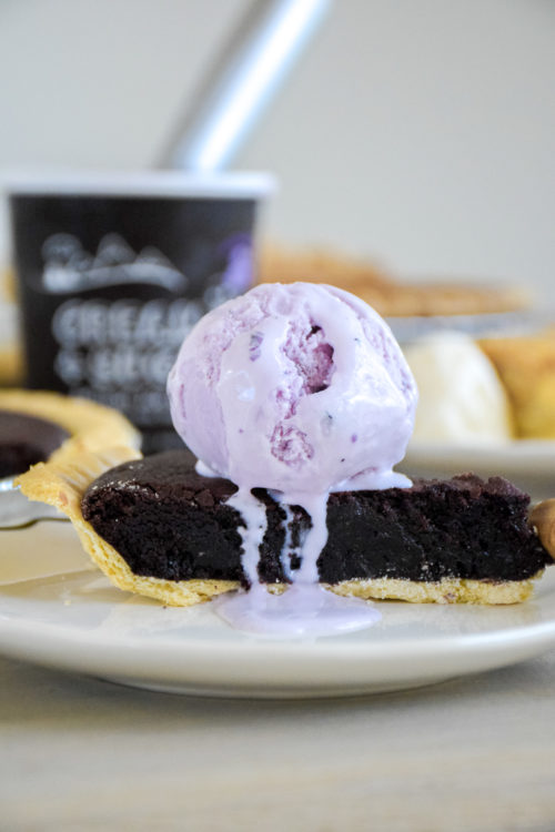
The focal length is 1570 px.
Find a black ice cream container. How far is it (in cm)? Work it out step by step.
Position in the image: (125, 278)
Edge pixels: (46, 387), (203, 174)
Span in the image = sqrt((203 - 46)^2 + (387 - 174)^2) = 265 px
True span ≈ 9.3 cm
Distance from the camera = focal length * true span / span in the image = 1570 * 9.3 / 265 = 55.1 cm
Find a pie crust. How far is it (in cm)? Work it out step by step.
Position in the image: (190, 592)
Edge pixels: (21, 486), (527, 597)
Span in the image = sqrt((527 - 21)^2 + (597 - 486)^2) = 518 px
True span ≈ 11.8 cm
Distance from the camera = focal length * true span / span in the image = 1570 * 11.8 / 518 = 35.8 cm
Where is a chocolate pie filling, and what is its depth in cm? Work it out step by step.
Position in the image: (359, 527)
Edge pixels: (82, 510), (538, 540)
Span in the image = sqrt((538 - 82)^2 + (540 - 510)^2) = 457 px
True span ≈ 10.4 cm
Distance from the camera = focal length * true span / span in the image = 1570 * 10.4 / 457 = 35.7 cm
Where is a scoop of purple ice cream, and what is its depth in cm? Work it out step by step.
Position in the image: (294, 392)
Edge pixels: (174, 367), (412, 416)
Span in the image = sqrt((412 - 174)^2 + (416 - 367)^2) = 243 px
True span ≈ 5.6 cm
Distance from the camera = focal length * true span / span in the image = 1570 * 5.6 / 243 = 36.2 cm
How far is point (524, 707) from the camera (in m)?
0.323
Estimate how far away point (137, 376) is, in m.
0.551
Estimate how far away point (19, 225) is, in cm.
55.1
